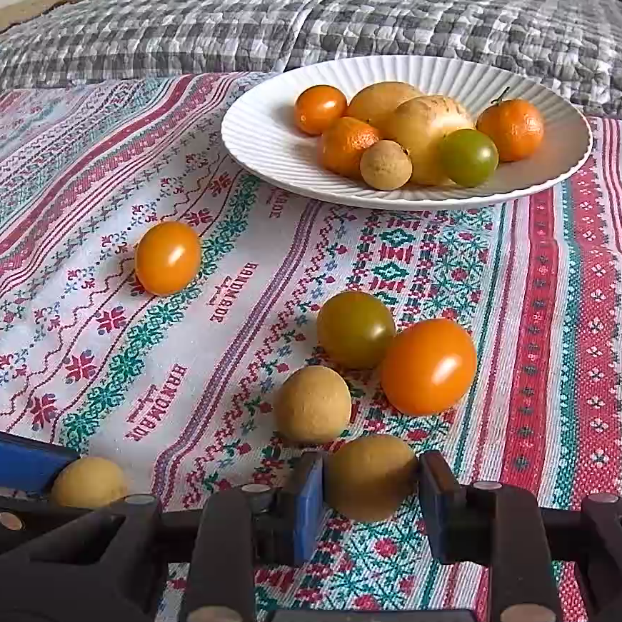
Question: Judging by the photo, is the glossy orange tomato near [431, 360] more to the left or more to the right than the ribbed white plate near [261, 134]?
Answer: Right

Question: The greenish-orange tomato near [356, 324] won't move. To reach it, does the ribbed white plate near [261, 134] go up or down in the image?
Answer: Down

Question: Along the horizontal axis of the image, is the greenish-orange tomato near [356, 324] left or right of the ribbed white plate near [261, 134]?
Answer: Right

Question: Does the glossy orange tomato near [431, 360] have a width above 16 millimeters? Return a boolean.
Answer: True

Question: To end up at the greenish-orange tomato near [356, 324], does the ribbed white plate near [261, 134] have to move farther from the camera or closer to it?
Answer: Closer

